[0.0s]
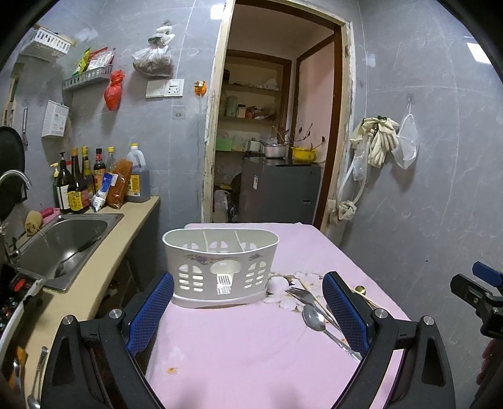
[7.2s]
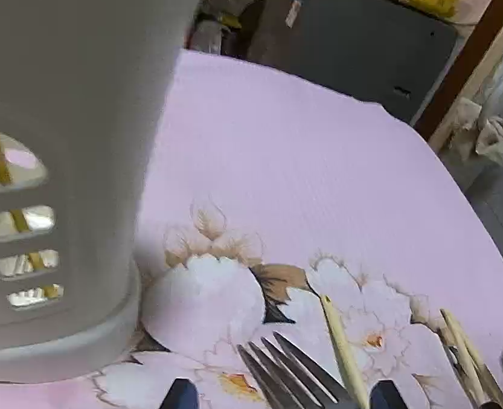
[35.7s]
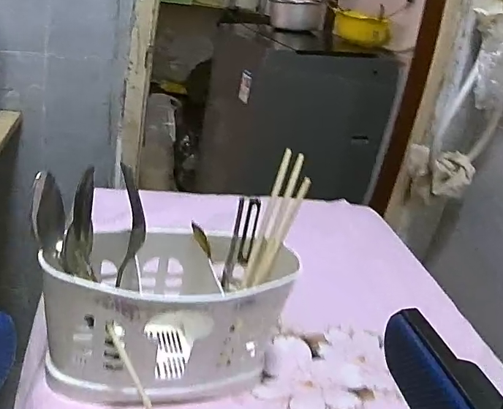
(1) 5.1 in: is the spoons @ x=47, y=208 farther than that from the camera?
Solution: Yes.
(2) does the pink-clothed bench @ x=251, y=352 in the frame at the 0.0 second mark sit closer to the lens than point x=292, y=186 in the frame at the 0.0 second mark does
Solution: Yes.
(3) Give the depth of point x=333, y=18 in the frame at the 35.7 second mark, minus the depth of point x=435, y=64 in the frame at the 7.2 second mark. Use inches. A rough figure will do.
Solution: 17
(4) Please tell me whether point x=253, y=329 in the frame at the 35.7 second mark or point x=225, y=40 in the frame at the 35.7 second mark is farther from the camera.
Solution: point x=225, y=40 in the frame at the 35.7 second mark
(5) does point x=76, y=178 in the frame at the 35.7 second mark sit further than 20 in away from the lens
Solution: Yes.
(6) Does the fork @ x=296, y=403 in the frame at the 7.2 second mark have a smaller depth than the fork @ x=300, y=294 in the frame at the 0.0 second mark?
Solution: Yes.
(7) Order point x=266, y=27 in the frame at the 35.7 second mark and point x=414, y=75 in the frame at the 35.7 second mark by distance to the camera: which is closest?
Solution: point x=414, y=75 in the frame at the 35.7 second mark
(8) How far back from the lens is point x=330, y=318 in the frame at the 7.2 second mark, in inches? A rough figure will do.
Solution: 6
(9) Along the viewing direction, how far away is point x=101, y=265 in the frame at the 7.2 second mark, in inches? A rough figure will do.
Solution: 4
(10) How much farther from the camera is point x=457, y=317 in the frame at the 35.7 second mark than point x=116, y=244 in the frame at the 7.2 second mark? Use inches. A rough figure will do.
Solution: 17
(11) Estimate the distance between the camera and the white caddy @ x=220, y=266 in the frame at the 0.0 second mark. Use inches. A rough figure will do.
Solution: 11
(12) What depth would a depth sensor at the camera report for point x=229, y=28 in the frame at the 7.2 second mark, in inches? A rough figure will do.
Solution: 63
